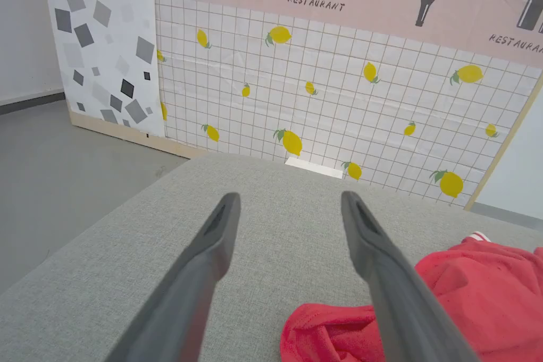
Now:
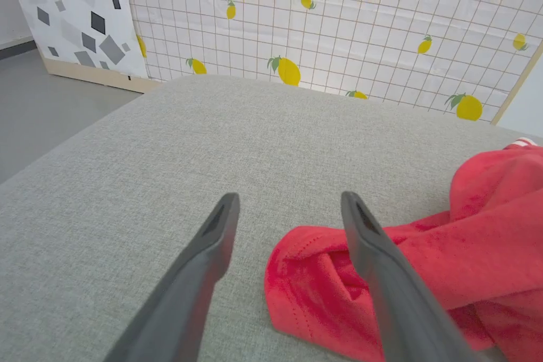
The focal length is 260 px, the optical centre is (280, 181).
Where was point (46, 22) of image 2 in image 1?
[80, 82]
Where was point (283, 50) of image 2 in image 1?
[288, 124]
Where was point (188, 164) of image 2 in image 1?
hidden
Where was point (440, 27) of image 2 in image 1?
[422, 115]
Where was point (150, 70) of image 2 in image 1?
[168, 131]
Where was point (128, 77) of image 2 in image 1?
[146, 135]
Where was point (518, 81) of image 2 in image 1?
[492, 162]
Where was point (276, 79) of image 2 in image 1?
[280, 147]
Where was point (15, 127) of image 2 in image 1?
[37, 174]
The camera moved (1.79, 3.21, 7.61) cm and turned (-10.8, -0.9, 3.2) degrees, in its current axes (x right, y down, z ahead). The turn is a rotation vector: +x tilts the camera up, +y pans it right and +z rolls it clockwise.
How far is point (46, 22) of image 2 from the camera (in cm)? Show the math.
Match in image 1: (80, 82)
Lens distortion: too large to triangulate
Depth by eye ~ 96.3 cm
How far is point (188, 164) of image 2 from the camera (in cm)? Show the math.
Match in image 1: hidden, so can't triangulate
Depth by eye ~ 23.0 cm
